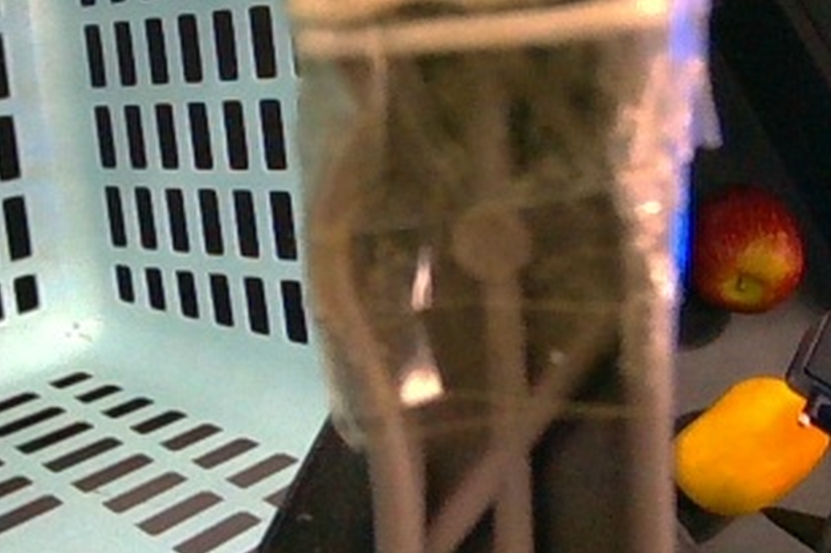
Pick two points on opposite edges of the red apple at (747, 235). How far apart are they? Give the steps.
Real size ~ 8.8 cm
Opposite edges: (747, 187), (747, 311)
Size in the image = 311 - 187 = 124 px
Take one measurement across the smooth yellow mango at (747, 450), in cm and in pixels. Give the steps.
Real size ~ 5.8 cm
Opposite edges: (711, 408), (783, 492)
Size in the image = sqrt((783 - 711)**2 + (492 - 408)**2) = 111 px
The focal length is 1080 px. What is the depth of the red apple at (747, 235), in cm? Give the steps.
Depth = focal length * real size / size in the image = 1080 * 8.8 / 124 = 76.6 cm
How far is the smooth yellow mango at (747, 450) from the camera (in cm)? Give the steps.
Depth = focal length * real size / size in the image = 1080 * 5.8 / 111 = 56.4 cm
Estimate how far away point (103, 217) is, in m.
0.362
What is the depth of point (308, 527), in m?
0.074
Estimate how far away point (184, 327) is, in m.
0.347
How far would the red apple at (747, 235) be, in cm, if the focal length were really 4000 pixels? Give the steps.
Depth = focal length * real size / size in the image = 4000 * 8.8 / 124 = 283.9 cm
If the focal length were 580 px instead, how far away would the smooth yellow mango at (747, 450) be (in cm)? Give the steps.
Depth = focal length * real size / size in the image = 580 * 5.8 / 111 = 30.3 cm
